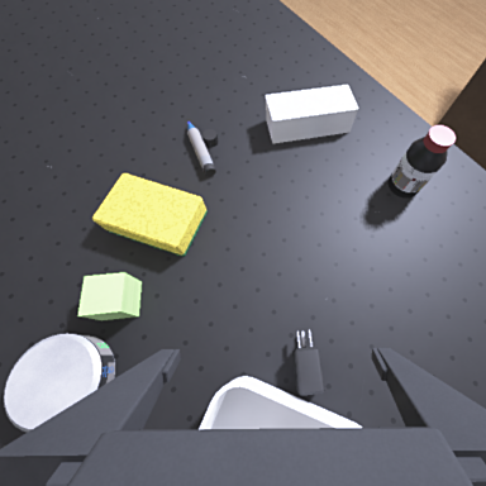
Prompt: my fingertips and the block located at (310, 113), less than 50 centimetres apart? (Y/N)
Response: Y

Prompt: how far left right up down to get on the can located at (56, 377)
A rough figure will do. Write numbers in words.
Response: left twenty-one centimetres and down eleven centimetres

Prompt: Distance from the jaw tips to the marker located at (201, 151) along the approach axis? A rough figure will do. Write numbers in words.
Response: thirty centimetres

Prompt: the 3d offset from hand to the bottle located at (420, 162) in hand frame
A rough figure will do. Write numbers in words.
Response: right seventeen centimetres, up nine centimetres and forward twenty-four centimetres

Prompt: Side of the marker located at (201, 151) with respect to the end effector: left or right?
Response: left

Prompt: Quick one: lateral offset from the jaws to the spot at pixel (87, 353)? A rough figure will do. Write numbers in words.
Response: left nineteen centimetres

Prompt: Left or right of the claw is the sponge located at (152, 214)?
Response: left

Prompt: Whether the spot at pixel (251, 365) is to the gripper's right. (Y/N)
Response: N

